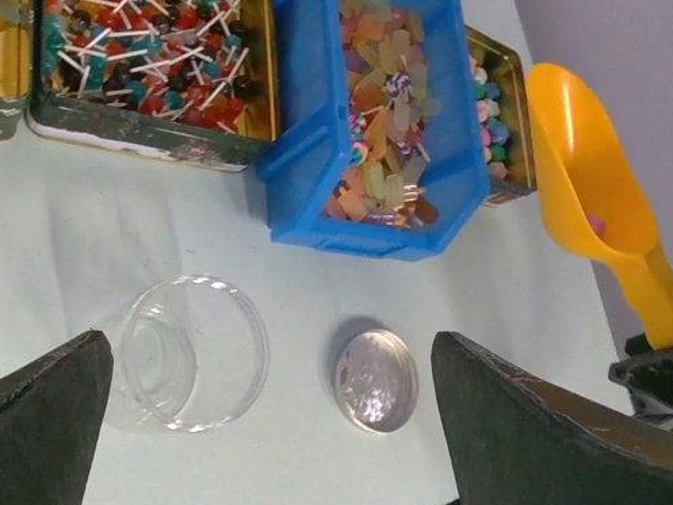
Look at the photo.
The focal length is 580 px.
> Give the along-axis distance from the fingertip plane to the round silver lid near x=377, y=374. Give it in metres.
Approximately 0.170 metres.
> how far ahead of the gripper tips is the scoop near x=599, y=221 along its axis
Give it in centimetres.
The scoop near x=599, y=221 is 15.4 centimetres ahead.
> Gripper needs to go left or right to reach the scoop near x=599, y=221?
Right!
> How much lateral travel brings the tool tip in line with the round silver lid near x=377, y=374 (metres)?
Roughly 0.090 metres to the right for the round silver lid near x=377, y=374.
